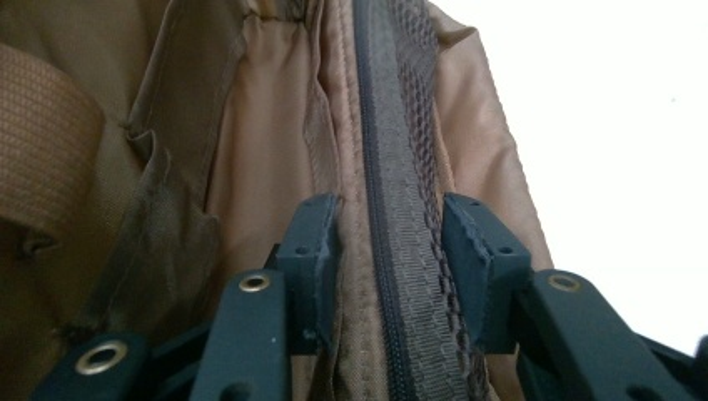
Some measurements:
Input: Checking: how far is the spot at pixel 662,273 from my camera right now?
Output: 13.7 cm
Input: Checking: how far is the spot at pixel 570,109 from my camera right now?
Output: 17.4 cm
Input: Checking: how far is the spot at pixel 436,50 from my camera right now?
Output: 16.5 cm
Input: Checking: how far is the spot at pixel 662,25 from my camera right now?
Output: 19.7 cm
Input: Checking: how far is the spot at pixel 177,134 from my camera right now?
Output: 13.5 cm
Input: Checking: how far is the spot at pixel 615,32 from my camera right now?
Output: 19.6 cm
